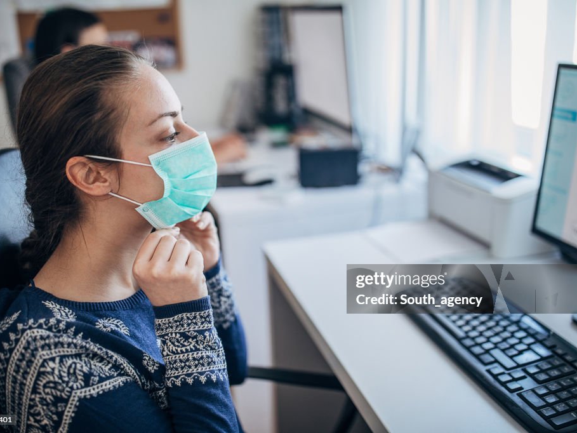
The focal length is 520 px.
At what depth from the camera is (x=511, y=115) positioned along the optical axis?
1.40 m

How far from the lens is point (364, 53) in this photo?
7.21 feet

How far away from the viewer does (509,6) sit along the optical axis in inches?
52.9

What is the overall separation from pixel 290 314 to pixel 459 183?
564 mm

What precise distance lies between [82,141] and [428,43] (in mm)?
1292

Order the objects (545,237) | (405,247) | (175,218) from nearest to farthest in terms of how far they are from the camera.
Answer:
(175,218) → (545,237) → (405,247)

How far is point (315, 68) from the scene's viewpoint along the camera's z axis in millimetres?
2079

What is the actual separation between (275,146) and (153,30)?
1.03m

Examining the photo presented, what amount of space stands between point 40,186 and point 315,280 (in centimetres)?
59

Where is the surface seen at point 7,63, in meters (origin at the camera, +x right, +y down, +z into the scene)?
(-1.14, -0.62, 2.09)

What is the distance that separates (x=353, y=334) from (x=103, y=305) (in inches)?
17.0

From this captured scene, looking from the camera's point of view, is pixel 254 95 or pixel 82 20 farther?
pixel 254 95

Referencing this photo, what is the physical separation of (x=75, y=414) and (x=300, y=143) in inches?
66.8

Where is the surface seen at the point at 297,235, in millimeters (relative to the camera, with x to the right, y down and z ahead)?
(27, 57, 1576)

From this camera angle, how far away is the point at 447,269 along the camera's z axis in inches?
44.0

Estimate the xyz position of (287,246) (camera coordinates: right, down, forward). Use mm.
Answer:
(-3, 75, 1309)

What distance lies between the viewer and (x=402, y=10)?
1858 mm

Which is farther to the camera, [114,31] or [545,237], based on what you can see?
[114,31]

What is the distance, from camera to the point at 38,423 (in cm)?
67

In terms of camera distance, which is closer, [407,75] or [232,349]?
[232,349]

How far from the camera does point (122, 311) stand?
2.69 ft

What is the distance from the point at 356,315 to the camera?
3.26 ft

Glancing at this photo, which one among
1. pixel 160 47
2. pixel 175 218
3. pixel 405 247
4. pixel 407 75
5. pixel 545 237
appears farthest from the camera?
pixel 160 47
